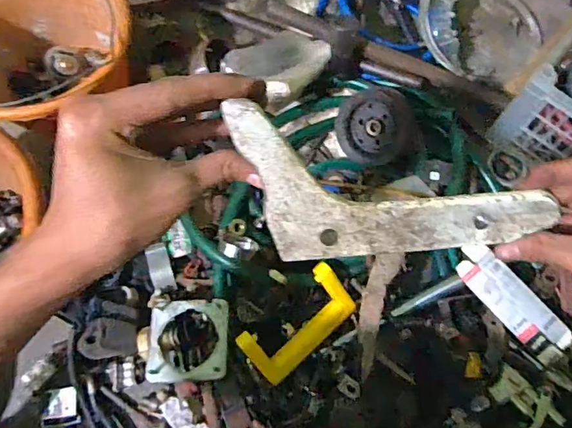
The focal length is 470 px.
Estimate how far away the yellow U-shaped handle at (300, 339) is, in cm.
54.5
